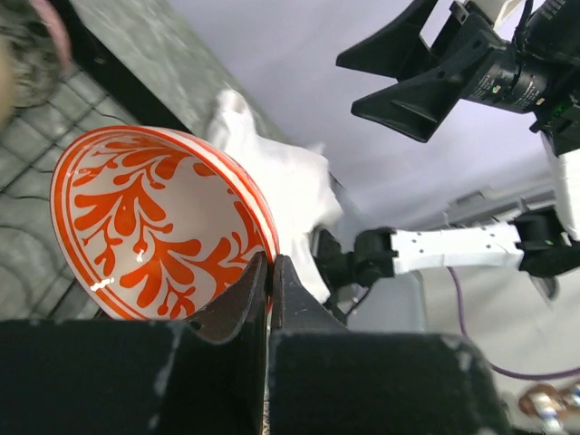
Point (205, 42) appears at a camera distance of 669 millimeters.
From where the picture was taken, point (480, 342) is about 1556 millimeters away.
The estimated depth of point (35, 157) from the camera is 350 millimeters.
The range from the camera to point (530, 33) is 328 millimeters.
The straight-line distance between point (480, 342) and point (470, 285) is 393 millimeters.
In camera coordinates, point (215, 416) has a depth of 54 millimeters.
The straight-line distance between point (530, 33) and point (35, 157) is 492 millimeters.
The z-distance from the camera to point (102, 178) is 166 millimeters.
